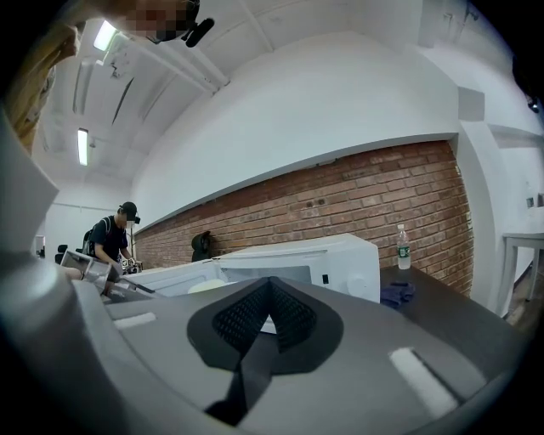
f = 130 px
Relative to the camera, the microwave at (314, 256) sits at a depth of 27.3 centimetres.
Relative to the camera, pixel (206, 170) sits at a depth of 99.7 centimetres.
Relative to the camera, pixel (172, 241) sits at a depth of 143.0 centimetres.
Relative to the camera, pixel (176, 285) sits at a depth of 25.8 centimetres.
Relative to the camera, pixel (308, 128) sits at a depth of 67.0 centimetres.
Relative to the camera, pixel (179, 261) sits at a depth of 133.2 centimetres.
